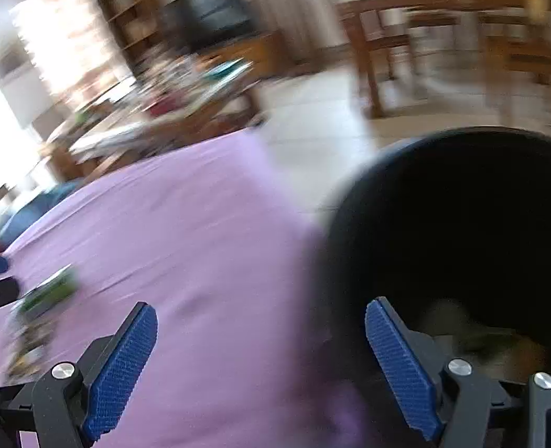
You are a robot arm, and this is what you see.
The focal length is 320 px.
<question>I need to know which of point (109, 89) and the black trash bin seen at (499, 268) is farther from the camera.</question>
<answer>point (109, 89)</answer>
<question>What depth would a depth sensor at the camera report for point (281, 419)? Give it in m.</question>
<answer>0.14</answer>
<question>Distance from camera to point (88, 109) minus distance to point (484, 31): what is it? Give it in m.</question>
<answer>1.12</answer>
<question>What's the z-distance of point (172, 164) from the camera? Give it in m.</question>
<answer>0.41</answer>
<question>what's the real distance the black trash bin seen at (499, 268) to point (109, 89)
Give it in m.</question>
<answer>4.49</answer>
<question>Check if point (267, 114) is closer to camera than point (55, 42).</question>
<answer>yes</answer>
